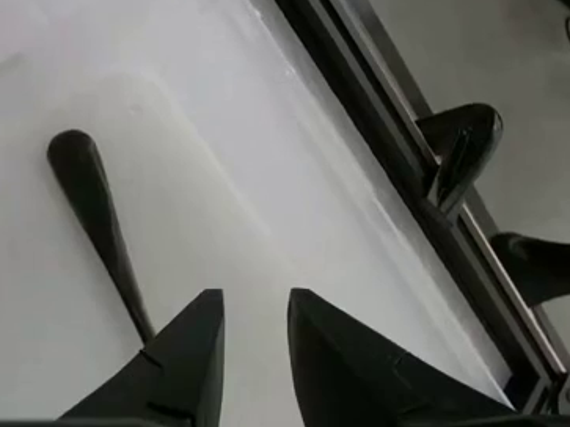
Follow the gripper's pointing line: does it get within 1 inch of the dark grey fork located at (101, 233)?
Nope
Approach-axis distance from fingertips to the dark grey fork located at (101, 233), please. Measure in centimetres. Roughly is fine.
10 centimetres
